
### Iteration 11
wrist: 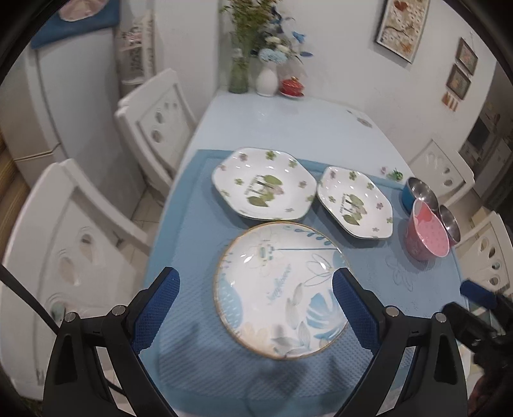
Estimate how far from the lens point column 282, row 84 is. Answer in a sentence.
The distance between the lens and point column 282, row 84 is 73.4 cm.
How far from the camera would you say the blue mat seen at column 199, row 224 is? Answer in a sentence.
The scene depth at the blue mat seen at column 199, row 224 is 31.9 cm.
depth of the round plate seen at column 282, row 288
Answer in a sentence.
The range from the camera to the round plate seen at column 282, row 288 is 26.2 cm.

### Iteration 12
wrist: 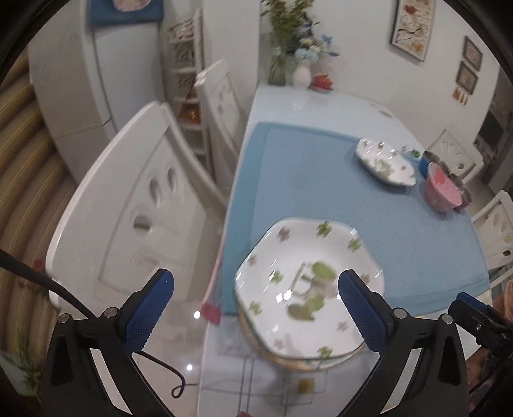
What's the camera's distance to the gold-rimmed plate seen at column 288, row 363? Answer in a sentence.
The distance between the camera and the gold-rimmed plate seen at column 288, row 363 comes out to 17.0 cm.
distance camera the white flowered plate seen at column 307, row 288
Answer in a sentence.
In camera coordinates, the white flowered plate seen at column 307, row 288 has a depth of 24.2 cm.
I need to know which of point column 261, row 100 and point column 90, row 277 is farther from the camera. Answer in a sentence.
Of point column 261, row 100 and point column 90, row 277, the camera is farther from point column 261, row 100.
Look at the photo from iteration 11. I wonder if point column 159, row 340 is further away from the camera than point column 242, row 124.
No.

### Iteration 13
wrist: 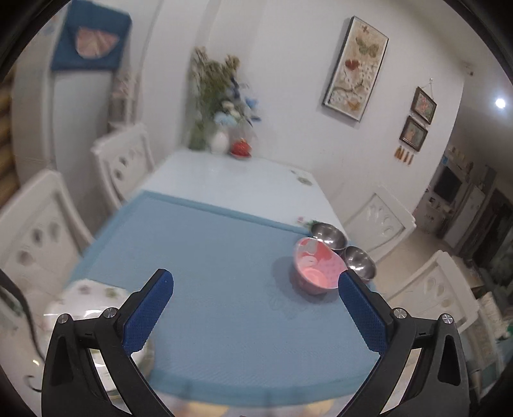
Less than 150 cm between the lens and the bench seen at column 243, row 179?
Yes.

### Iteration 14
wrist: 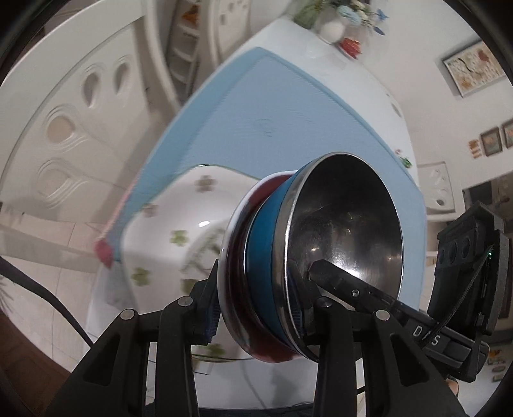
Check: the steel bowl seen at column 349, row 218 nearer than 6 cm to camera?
No.
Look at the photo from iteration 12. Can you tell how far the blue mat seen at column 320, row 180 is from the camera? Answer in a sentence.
The camera is separated from the blue mat seen at column 320, row 180 by 38.5 cm.
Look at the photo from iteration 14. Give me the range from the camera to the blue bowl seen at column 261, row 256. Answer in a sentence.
The distance between the camera and the blue bowl seen at column 261, row 256 comes out to 8.5 cm.
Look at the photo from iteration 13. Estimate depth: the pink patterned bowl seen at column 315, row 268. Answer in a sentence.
In camera coordinates, the pink patterned bowl seen at column 315, row 268 has a depth of 47.8 cm.
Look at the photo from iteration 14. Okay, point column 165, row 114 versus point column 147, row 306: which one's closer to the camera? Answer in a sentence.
In the depth comparison of point column 165, row 114 and point column 147, row 306, the closer one is point column 147, row 306.
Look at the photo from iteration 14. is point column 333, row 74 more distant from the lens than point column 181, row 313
Yes.
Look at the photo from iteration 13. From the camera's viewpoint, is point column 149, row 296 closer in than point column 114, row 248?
Yes.
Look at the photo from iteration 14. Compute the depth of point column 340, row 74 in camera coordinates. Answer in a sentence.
The distance between the camera and point column 340, row 74 comes out to 49.1 cm.
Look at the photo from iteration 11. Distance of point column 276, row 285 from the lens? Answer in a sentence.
The image puts point column 276, row 285 at a depth of 26.5 cm.
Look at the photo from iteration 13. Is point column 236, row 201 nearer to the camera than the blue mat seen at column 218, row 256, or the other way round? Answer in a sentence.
Looking at the blue mat seen at column 218, row 256 and point column 236, row 201, what sits nearer the lens is the blue mat seen at column 218, row 256.
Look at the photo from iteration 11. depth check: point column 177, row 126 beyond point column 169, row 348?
Yes.
